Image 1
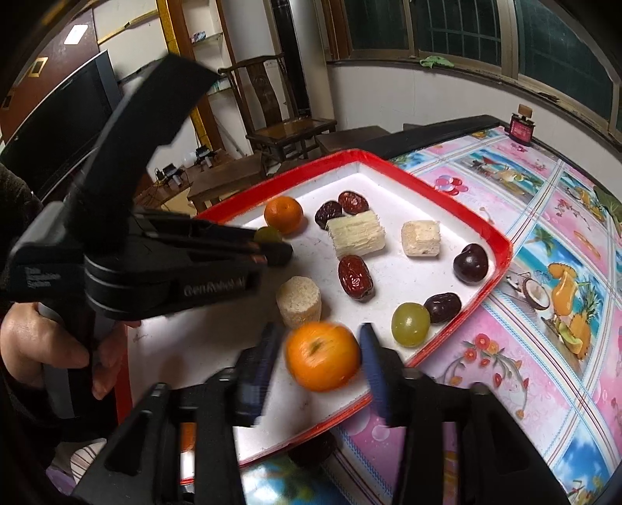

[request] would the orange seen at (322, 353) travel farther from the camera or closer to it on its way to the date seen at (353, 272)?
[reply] farther
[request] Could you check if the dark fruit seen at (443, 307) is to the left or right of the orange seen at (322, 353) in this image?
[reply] right
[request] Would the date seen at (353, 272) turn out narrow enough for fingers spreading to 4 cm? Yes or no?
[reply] yes
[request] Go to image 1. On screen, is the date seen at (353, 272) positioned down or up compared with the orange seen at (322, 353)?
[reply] up
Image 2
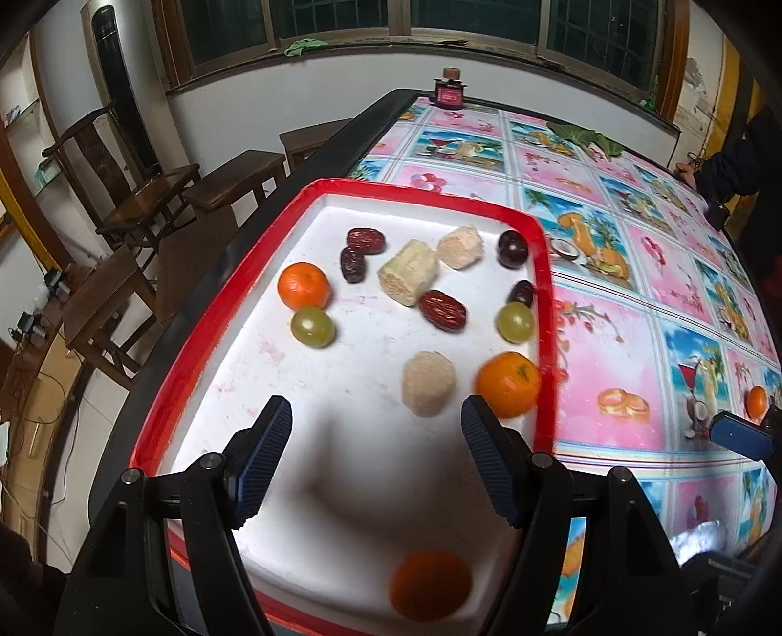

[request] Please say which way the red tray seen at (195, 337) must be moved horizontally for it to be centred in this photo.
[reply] right
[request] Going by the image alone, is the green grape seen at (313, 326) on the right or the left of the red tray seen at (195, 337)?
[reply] right
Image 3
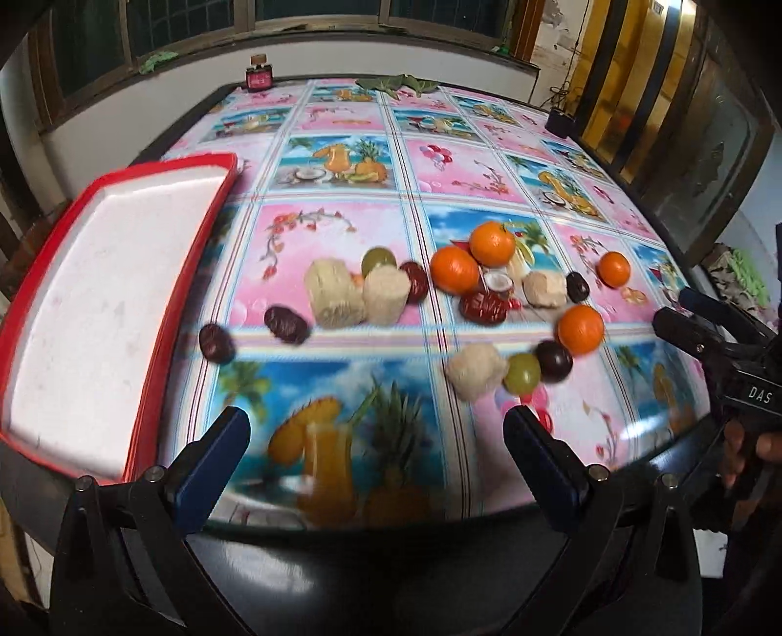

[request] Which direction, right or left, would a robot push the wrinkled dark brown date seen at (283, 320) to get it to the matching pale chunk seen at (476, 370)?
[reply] right
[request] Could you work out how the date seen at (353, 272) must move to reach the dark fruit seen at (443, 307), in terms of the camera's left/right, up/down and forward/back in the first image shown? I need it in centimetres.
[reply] right by 5.4 cm, down by 2.1 cm and back by 2.1 cm
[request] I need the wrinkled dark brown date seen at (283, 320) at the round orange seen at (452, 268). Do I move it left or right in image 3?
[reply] right
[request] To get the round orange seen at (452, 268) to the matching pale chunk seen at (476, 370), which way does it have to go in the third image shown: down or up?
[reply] down
